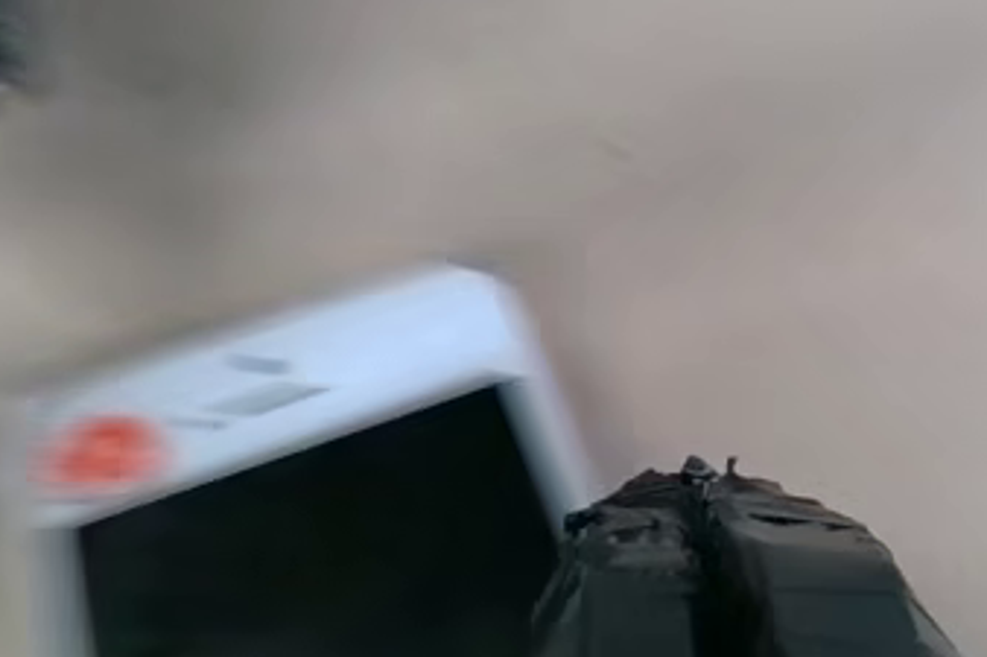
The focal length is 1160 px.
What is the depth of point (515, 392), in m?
0.132
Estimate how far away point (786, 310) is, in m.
0.142
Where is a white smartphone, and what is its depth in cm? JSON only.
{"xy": [290, 515], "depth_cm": 12.4}
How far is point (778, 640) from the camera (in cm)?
6.6
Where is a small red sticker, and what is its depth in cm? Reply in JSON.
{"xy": [103, 451], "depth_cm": 12.5}
